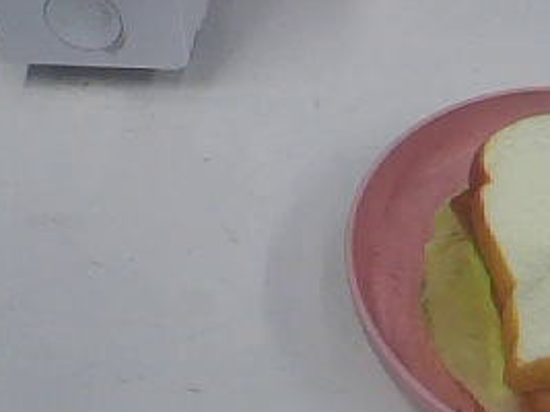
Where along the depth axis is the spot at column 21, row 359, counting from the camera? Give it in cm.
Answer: Looks like 43.4 cm.
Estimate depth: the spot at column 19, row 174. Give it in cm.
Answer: Looks like 50.8 cm.
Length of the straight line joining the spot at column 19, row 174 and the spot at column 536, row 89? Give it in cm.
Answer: It comes to 24.9 cm.
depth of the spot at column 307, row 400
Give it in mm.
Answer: The spot at column 307, row 400 sits about 410 mm away.
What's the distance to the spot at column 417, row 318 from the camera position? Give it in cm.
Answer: The camera is 42.1 cm from the spot at column 417, row 318.
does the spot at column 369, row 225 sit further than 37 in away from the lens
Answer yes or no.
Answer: No
